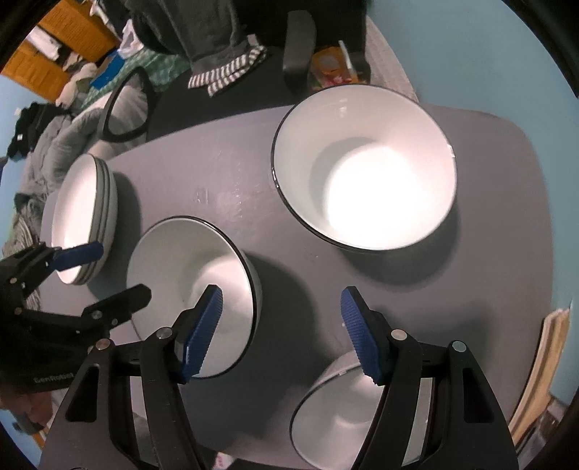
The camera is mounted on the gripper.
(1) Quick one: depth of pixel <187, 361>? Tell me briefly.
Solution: Depth: 6.6 cm.
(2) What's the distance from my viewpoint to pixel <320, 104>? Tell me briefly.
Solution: 13.0 cm or so.
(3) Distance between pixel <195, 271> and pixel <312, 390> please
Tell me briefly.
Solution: Somewhere around 13.7 cm.
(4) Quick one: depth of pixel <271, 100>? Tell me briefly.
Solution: 45.2 cm from the camera.
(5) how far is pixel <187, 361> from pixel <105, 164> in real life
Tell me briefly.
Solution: It comes to 26.3 cm.
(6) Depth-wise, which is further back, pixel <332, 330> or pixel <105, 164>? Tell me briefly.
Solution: It's pixel <105, 164>.
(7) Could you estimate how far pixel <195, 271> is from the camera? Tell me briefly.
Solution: Looks like 18.6 cm.
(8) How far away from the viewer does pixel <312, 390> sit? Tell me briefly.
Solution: About 10.5 cm.
